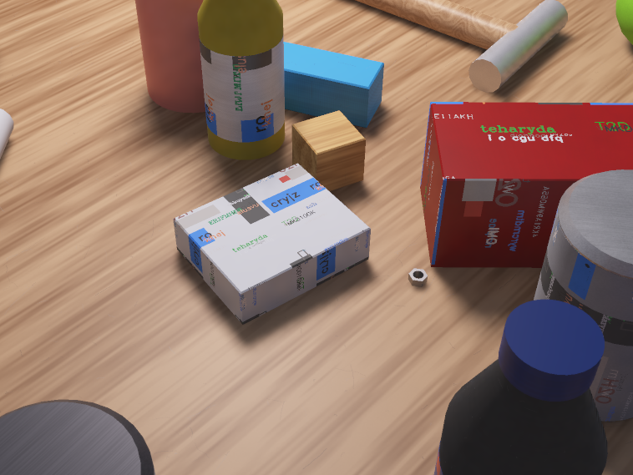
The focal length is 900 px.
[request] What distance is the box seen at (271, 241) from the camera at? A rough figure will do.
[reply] 51 cm
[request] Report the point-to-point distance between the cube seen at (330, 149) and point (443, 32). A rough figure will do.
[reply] 21 cm
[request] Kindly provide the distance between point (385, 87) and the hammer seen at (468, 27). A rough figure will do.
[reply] 9 cm
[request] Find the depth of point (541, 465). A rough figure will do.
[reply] 29 cm
